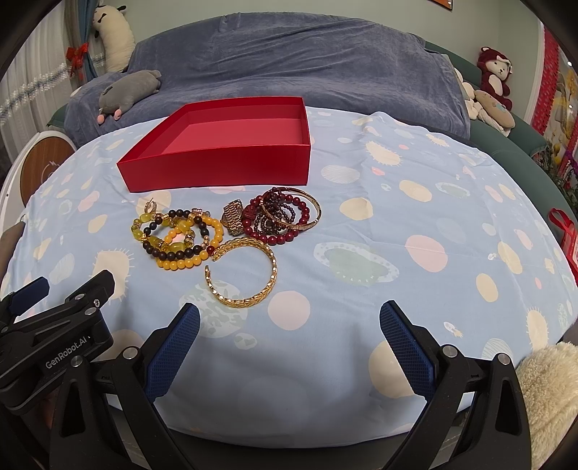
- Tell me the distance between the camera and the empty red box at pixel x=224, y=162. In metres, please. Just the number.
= 0.22
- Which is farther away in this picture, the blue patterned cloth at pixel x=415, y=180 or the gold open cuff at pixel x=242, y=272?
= blue patterned cloth
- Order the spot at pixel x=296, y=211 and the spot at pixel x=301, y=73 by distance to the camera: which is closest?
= spot at pixel x=296, y=211
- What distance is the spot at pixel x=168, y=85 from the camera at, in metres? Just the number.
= 1.00
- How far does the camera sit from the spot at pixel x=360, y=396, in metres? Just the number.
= 0.11
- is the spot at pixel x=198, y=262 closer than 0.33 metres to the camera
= Yes.
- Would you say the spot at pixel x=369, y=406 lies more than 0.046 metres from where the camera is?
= Yes.
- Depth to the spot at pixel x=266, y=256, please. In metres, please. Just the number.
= 0.18
